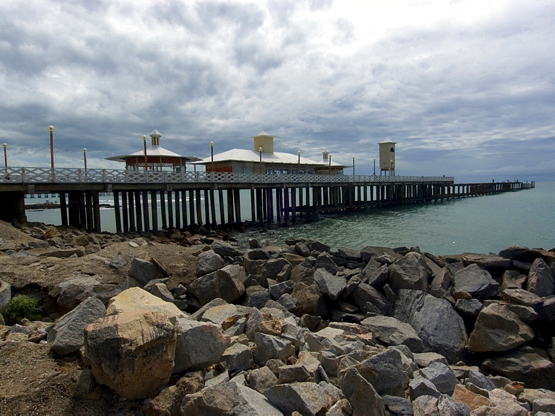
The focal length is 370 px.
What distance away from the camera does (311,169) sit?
4664cm

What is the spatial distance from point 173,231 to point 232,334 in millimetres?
19627

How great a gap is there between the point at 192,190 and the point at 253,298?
72.0 feet

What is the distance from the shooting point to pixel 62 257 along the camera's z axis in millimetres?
10141

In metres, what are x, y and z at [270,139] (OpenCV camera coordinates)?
(-0.85, -8.52, 46.04)

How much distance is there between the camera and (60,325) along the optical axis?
479 centimetres

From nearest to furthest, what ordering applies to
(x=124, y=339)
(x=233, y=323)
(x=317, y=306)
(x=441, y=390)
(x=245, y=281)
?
(x=124, y=339) → (x=441, y=390) → (x=233, y=323) → (x=317, y=306) → (x=245, y=281)

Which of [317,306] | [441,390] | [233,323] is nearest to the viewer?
[441,390]

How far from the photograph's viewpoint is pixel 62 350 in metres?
4.34

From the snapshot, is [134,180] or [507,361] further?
[134,180]

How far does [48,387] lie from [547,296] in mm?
8481

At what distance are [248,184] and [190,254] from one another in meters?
21.4

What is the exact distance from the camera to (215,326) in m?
4.48

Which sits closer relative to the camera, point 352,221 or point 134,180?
point 134,180

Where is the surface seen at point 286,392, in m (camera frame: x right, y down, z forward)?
(0.09, 1.84, 3.72)

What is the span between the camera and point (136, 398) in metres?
3.79

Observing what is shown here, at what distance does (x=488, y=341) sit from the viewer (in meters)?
6.12

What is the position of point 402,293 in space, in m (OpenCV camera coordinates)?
(2.56, 1.75, 7.64)

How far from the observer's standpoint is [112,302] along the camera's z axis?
5.13 m

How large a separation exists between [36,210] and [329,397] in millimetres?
75639

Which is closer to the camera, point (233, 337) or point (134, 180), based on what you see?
point (233, 337)

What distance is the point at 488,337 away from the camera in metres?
6.13

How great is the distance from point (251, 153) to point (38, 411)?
39.3 metres
